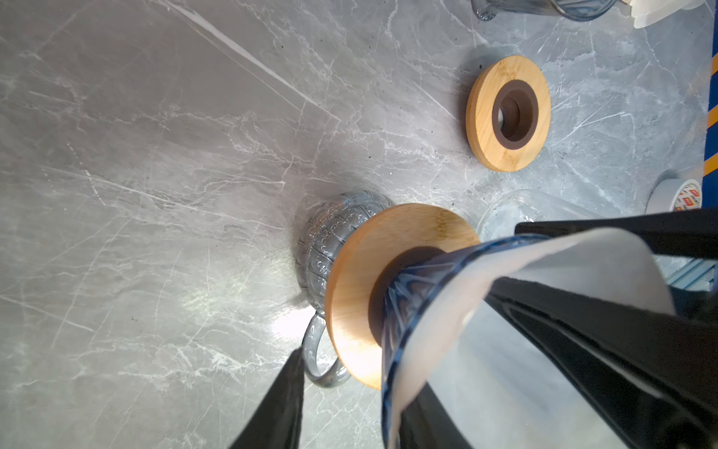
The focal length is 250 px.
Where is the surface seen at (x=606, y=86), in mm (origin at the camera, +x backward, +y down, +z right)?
(-318, -158, 326)

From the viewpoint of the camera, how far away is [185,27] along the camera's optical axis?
173mm

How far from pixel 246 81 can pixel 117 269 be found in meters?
0.159

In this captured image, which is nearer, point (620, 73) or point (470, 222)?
point (470, 222)

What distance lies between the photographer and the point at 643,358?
64mm

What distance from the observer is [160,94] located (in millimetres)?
175

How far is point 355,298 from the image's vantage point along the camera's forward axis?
0.124 meters

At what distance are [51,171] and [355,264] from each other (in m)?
0.206

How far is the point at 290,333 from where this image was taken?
0.232 meters

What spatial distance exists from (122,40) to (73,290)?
0.162m

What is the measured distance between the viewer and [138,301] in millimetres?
189

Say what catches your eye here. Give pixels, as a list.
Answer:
- patterned glass cup (330, 240)
- coffee filter (447, 350)
- glass dripper (402, 311)

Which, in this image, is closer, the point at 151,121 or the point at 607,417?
the point at 607,417

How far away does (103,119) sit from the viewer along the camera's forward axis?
0.167 metres

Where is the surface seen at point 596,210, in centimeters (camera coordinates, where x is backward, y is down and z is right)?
(-34.9, -1.1, 34.3)

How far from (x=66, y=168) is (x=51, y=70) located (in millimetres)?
56

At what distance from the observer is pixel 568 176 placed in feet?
1.055

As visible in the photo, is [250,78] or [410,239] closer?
[410,239]
